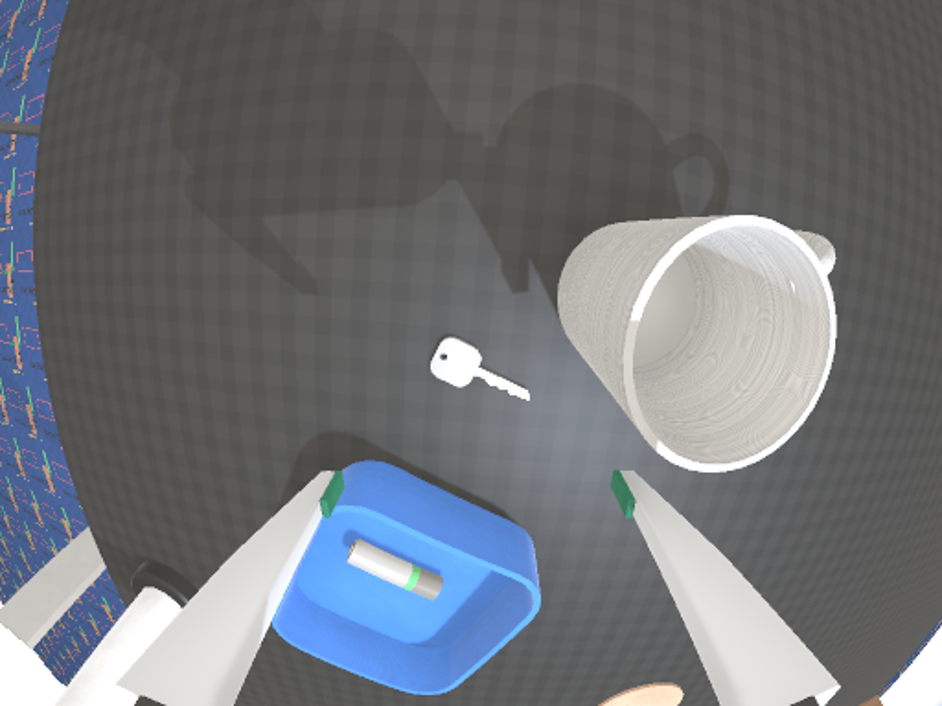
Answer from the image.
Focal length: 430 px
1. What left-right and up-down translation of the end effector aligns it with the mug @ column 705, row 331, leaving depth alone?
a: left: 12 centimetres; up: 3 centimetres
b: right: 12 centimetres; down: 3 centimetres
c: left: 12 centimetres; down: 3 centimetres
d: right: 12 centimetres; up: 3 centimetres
d: right: 12 centimetres; up: 3 centimetres
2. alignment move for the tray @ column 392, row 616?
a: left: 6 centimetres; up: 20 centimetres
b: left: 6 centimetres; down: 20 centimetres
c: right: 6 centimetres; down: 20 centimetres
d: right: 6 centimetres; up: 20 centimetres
b: left: 6 centimetres; down: 20 centimetres
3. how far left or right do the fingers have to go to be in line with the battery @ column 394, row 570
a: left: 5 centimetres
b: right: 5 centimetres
a: left: 5 centimetres
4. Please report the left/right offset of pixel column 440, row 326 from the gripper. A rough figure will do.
left: 2 centimetres
